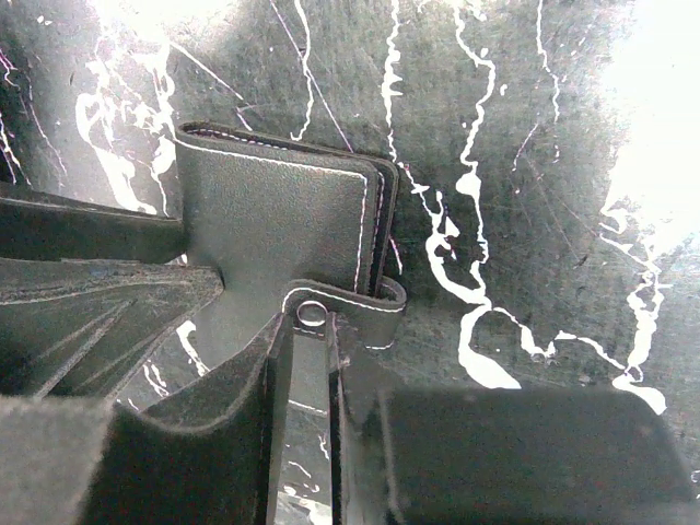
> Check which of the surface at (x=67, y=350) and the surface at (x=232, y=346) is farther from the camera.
The farther one is the surface at (x=232, y=346).
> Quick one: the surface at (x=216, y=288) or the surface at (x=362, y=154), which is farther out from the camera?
The surface at (x=216, y=288).
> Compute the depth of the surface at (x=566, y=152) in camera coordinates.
Its depth is about 12.9 cm.
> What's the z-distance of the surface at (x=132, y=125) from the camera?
Somewhere near 17.8 cm.
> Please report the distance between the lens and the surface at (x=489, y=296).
Maybe 15.7 cm.
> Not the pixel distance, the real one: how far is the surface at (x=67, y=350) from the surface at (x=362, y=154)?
10.8 cm
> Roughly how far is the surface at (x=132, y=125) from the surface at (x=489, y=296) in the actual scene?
It's about 14.5 cm.
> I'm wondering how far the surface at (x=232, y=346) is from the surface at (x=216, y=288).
Around 3.1 cm, point to point.
